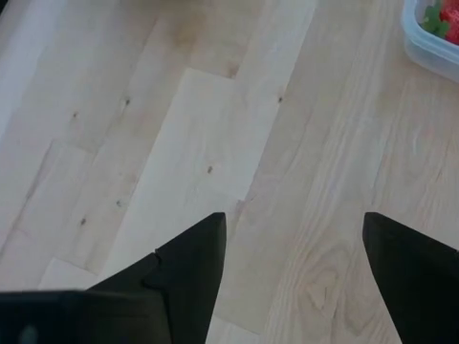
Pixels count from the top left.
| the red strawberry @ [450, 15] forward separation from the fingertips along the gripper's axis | 0.169 metres. |
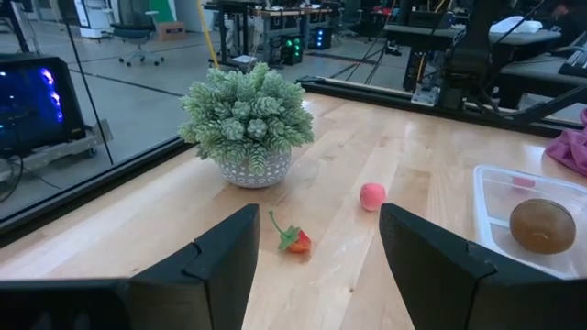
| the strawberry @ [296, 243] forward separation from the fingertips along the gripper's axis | 0.140 metres. |
